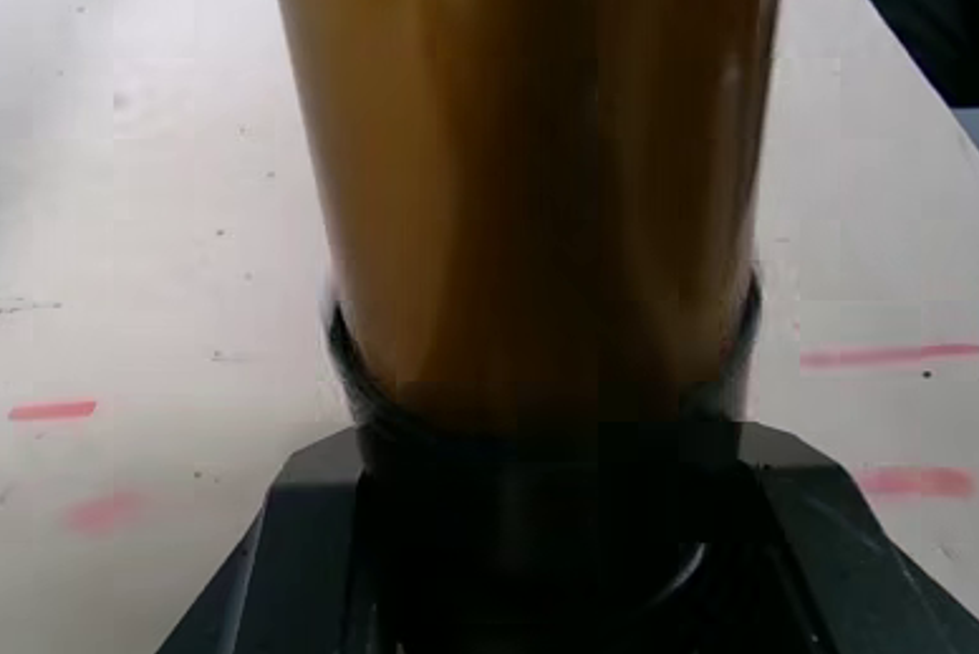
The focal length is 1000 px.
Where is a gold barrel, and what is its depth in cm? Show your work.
Location: (528, 284)
Edges: (301, 85), (765, 85)
Size in the image = 765 − 301 = 464 px
True size ≈ 2.7 cm
Depth = focal length × true size ÷ size in the image = 1000 × 2.7 ÷ 464 = 5.8 cm
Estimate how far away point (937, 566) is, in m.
0.097
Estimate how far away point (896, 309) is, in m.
0.124
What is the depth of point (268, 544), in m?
0.069
